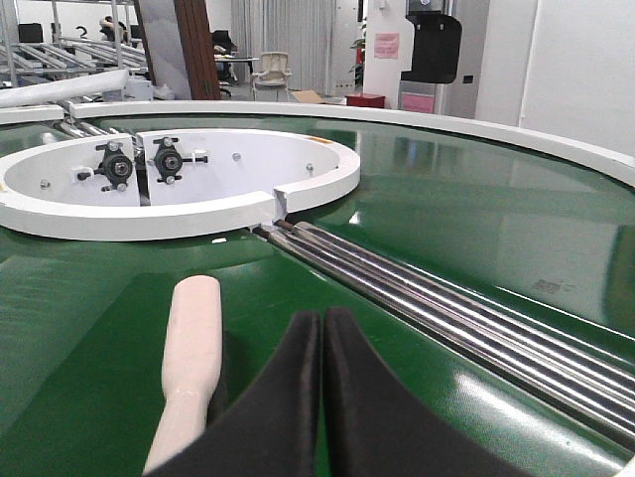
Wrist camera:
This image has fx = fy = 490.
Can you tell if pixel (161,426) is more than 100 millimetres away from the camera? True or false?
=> true
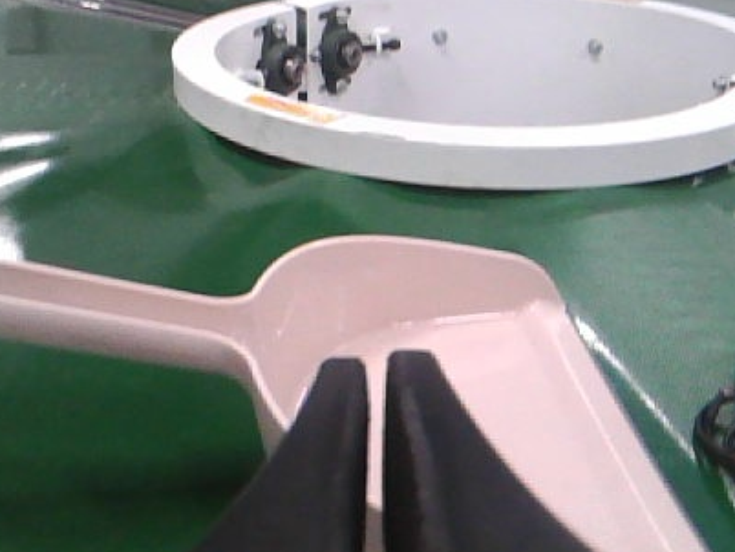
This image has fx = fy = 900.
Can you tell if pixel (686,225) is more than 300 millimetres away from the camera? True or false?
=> true
